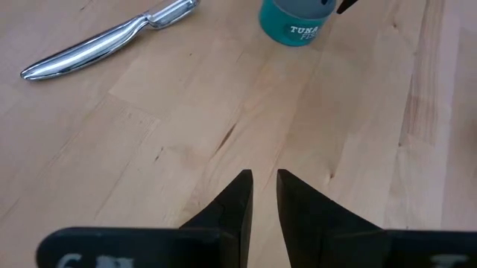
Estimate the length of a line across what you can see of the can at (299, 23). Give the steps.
True size ≈ 5.9 cm
Opposite edges: (259, 23), (323, 23)
Size in the image = 323 - 259 = 64 px
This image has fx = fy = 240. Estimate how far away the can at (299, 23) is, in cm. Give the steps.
Distance = focal length × true size / size in the image = 240 × 5.9 / 64 = 22.1 cm
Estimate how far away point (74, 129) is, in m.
0.170
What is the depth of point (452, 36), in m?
0.279
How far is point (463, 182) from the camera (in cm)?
21.0
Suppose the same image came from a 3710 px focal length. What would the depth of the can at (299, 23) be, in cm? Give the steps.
Distance = focal length × true size / size in the image = 3710 × 5.9 / 64 = 342.0 cm
